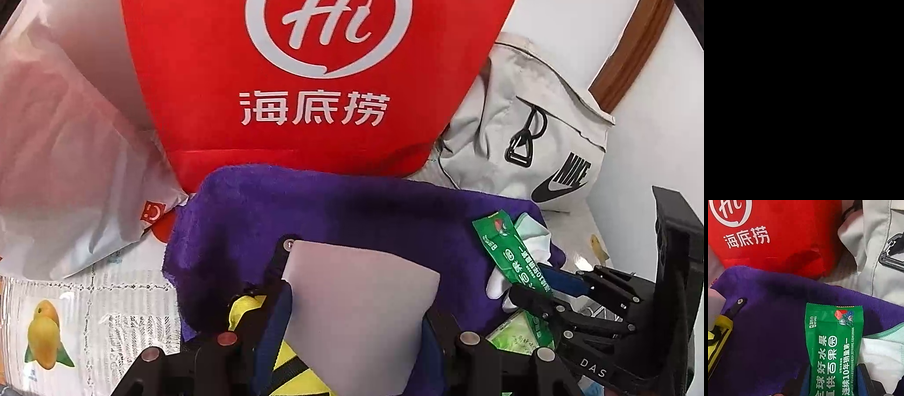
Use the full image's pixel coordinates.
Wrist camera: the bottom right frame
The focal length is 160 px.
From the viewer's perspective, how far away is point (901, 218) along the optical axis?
0.123 m

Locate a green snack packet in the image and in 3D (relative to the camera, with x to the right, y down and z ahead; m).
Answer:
(834, 356), at (0.022, 0.045, 0.115)

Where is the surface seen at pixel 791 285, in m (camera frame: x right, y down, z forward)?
(-0.019, -0.017, 0.210)

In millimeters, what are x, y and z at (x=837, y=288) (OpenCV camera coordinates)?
(36, -11, 180)

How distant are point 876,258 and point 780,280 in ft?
0.419

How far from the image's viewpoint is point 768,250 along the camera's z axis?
0.215 meters

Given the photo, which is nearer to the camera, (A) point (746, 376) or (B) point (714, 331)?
(A) point (746, 376)

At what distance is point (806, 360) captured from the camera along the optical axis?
16.2 centimetres

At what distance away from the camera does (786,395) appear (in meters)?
0.074

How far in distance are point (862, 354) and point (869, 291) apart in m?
0.087

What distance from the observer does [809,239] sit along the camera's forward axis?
0.183 m

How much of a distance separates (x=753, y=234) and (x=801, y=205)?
0.275 feet

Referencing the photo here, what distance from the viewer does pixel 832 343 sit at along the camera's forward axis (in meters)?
0.124

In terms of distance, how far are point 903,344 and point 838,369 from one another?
6.0 centimetres

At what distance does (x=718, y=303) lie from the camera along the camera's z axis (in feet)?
0.533

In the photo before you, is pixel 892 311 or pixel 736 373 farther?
pixel 736 373

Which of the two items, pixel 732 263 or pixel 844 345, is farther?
pixel 732 263

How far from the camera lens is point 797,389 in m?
0.080
